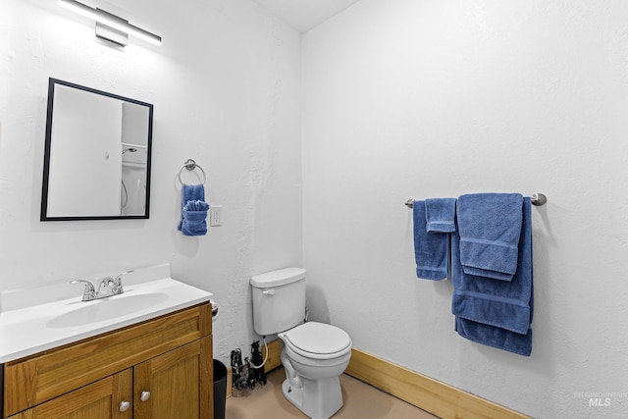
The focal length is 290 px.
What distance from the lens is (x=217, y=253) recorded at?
1812 mm

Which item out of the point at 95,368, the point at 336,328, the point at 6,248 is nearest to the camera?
the point at 95,368

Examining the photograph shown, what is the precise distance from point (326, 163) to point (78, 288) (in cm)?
163

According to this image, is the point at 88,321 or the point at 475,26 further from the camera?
the point at 475,26

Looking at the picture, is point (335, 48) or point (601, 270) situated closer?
point (601, 270)

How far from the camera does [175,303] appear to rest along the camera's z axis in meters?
1.19

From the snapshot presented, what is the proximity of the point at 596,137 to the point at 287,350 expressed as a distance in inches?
73.5

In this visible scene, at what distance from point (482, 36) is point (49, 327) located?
91.7 inches

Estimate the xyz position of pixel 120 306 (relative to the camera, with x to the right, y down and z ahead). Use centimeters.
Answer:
(-86, 43, 129)

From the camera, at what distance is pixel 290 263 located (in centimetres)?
228

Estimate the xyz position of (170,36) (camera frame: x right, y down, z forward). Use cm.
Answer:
(-80, -96, 161)

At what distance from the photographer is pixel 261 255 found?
2.06 meters

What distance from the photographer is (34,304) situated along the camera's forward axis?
3.88 ft

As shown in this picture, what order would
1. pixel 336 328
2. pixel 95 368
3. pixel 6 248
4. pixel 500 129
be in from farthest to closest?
pixel 336 328
pixel 500 129
pixel 6 248
pixel 95 368

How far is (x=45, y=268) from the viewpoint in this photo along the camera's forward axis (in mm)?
1228

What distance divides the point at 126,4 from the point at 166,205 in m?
1.02

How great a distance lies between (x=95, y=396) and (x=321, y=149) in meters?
1.86

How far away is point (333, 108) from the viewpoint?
2186 millimetres

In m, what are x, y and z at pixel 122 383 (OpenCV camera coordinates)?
(-0.67, 0.60, 1.01)

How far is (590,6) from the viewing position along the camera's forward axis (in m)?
1.26

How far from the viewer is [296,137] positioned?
235 centimetres

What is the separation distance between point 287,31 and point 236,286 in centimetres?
195

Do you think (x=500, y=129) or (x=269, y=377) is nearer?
(x=500, y=129)
